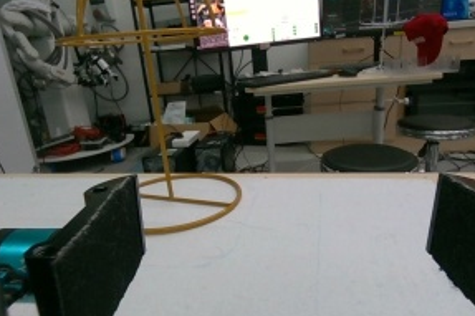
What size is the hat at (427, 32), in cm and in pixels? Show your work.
True size ≈ 16.3 cm
Endpoints: (420, 15), (437, 53)
Size in pixels = √((437 − 420)² + (53 − 15)²) = 42 px
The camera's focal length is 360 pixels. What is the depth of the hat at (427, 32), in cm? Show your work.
Distance from the camera = focal length × true size / size in pixels = 360 × 16.3 / 42 = 139.7 cm
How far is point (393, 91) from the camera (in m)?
2.38
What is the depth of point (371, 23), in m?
1.64
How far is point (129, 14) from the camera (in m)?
3.17
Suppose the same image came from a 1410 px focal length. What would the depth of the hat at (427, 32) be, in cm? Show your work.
Distance from the camera = focal length × true size / size in pixels = 1410 × 16.3 / 42 = 547.2 cm
